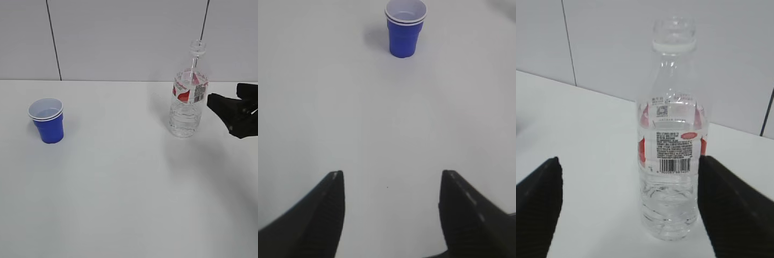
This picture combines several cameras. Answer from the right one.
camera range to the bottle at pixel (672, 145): 21.8 cm
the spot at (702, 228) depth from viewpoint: 29.7 cm
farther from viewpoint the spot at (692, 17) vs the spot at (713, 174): the spot at (692, 17)
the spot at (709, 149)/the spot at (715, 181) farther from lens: the spot at (709, 149)
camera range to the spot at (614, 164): 37.8 cm
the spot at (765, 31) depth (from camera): 33.8 cm
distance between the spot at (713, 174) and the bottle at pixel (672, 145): 11.7 cm
